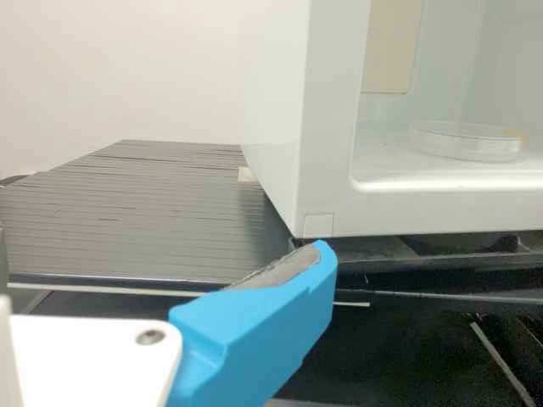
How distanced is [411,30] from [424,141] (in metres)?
0.212

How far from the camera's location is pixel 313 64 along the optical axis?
0.214m

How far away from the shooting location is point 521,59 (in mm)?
434

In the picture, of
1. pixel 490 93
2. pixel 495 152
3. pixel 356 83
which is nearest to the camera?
pixel 356 83

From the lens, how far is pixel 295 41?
229mm

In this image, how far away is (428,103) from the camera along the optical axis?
0.518 m

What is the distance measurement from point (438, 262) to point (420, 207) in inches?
1.48

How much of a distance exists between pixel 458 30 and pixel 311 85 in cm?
37.7

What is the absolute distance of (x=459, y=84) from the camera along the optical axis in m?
0.511

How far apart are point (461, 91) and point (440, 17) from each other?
0.100 meters

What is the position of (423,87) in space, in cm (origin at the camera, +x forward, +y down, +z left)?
(51.0, -15.3, -20.2)

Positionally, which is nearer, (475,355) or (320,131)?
(320,131)

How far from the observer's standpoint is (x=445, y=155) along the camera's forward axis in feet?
1.098

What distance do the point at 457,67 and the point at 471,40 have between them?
0.116ft

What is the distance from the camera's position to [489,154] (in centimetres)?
32.1

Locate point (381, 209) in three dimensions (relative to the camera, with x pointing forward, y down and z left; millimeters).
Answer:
(250, 4, -72)

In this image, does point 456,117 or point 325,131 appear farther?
point 456,117

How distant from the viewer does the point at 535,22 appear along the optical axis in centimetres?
41.3

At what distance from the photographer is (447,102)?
51.9cm

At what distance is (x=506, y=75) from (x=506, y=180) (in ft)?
0.871

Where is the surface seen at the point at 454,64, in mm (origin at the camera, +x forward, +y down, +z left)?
(501, -180, -239)

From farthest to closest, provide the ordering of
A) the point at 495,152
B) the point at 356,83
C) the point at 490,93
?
the point at 490,93, the point at 495,152, the point at 356,83

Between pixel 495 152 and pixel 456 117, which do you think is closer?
pixel 495 152
